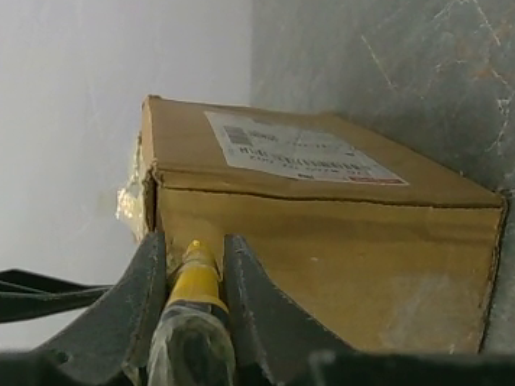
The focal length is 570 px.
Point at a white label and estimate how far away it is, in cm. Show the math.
Pixel: (255, 145)
Opposite edges: (217, 137), (386, 169)
Span in pixels = √((386 - 217)² + (169 - 137)²) = 172 px
Physical span ≈ 7.3 cm
Depth = focal length · physical span / span in pixels = 570 · 7.3 / 172 = 24.2 cm
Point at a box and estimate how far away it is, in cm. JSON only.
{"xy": [376, 236], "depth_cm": 20.2}
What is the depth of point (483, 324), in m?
0.225
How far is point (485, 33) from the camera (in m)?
0.233
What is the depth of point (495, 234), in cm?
21.3
